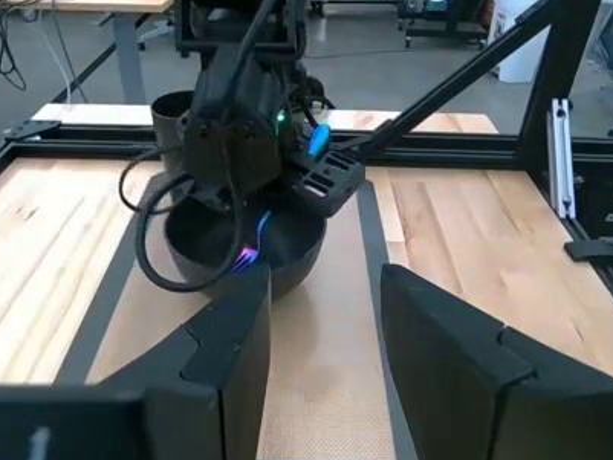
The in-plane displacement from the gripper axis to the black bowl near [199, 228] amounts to 9.5 cm left and 13.4 cm down.
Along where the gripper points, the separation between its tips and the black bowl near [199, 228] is 35.8 cm.
